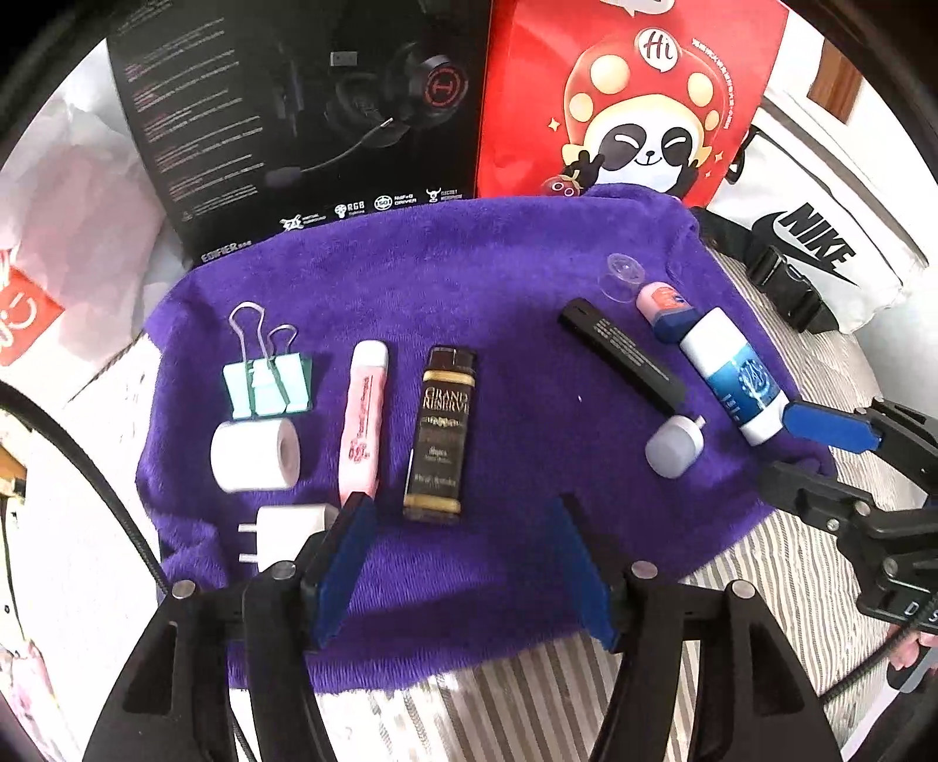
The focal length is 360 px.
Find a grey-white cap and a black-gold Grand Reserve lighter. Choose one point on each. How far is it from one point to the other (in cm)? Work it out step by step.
Grey-white cap: at (673, 448), depth ≈ 13.9 cm
Black-gold Grand Reserve lighter: at (441, 433), depth ≈ 14.7 cm
Offset across the image ≈ 10.3 cm
Depth offset = 14.7 - 13.9 = 0.8 cm
Straight-line distance = √(offset across the image² + depth offset²) = √(10.3² + 0.8²) = 10.3 cm
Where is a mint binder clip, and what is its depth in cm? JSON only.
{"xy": [267, 387], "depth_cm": 14.9}
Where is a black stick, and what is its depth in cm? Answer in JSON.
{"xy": [621, 353], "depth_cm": 16.9}
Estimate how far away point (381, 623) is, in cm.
12.1
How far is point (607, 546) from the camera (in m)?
0.081
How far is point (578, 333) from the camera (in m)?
0.178
